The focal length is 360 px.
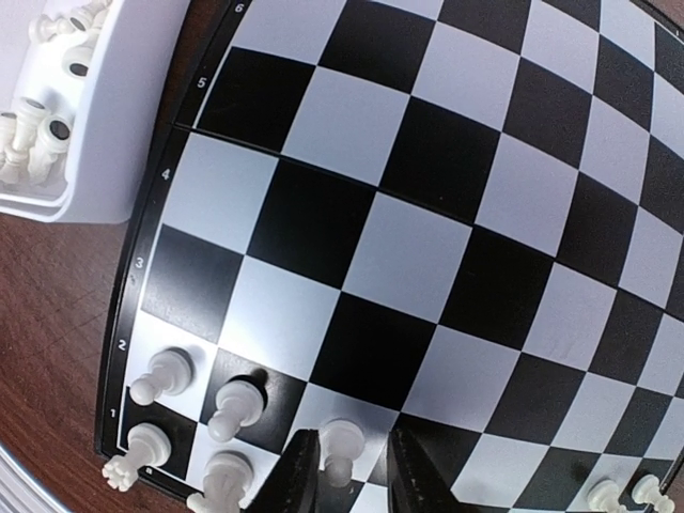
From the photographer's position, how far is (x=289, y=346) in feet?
0.360

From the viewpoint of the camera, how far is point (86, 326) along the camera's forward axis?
129 millimetres

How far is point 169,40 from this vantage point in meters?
0.115

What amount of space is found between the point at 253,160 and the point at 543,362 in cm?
11.7

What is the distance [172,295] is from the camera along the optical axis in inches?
4.34

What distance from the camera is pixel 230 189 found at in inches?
4.27

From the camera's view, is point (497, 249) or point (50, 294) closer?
point (497, 249)

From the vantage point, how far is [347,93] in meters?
0.106

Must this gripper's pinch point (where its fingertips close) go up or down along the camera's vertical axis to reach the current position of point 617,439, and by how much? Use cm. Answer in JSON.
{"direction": "down", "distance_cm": 2.4}

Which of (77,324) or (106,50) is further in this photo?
(77,324)

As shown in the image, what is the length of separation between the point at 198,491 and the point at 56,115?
0.545ft

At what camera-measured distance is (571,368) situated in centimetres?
10.8

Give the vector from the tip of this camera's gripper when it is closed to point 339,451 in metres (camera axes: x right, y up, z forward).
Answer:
(-0.004, -0.007, 0.010)

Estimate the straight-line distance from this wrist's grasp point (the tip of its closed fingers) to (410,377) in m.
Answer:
0.029

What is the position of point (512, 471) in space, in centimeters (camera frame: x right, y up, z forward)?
(6.2, -8.2, 11.0)

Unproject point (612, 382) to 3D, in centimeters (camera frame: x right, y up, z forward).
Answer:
(10.2, -5.0, 10.8)

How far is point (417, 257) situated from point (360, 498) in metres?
0.090

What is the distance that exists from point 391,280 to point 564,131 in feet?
0.260

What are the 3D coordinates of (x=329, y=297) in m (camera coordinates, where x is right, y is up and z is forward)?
(-0.005, -0.013, 0.109)

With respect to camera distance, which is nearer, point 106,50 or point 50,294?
point 106,50

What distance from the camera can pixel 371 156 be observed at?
107 millimetres

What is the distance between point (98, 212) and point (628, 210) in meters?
0.188

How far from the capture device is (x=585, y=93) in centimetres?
10.4

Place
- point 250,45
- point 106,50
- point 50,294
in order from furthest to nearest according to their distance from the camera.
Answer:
point 50,294, point 250,45, point 106,50

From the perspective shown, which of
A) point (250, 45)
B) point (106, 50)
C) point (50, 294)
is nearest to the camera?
point (106, 50)

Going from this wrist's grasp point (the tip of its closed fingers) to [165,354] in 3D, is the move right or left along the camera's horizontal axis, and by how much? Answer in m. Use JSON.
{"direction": "left", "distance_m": 0.062}

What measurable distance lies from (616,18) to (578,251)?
0.345ft
